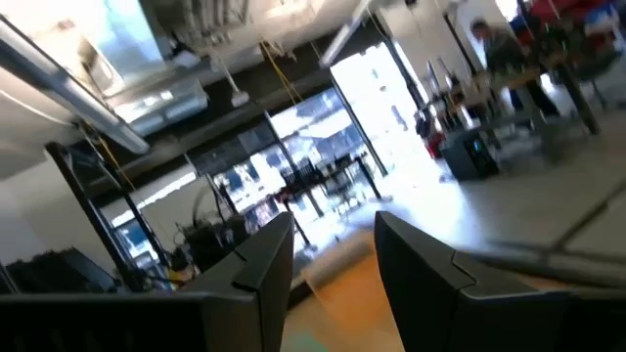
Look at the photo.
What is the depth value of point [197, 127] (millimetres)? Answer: It's roughly 4601 millimetres from the lens.
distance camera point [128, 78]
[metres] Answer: Estimated at 3.298 metres.
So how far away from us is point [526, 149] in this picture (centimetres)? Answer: I'd estimate 343.4 centimetres.
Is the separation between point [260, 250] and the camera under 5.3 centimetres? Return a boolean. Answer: False
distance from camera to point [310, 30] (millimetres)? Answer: Depth: 4389 millimetres.
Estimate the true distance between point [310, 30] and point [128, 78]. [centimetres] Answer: ~239.6 centimetres
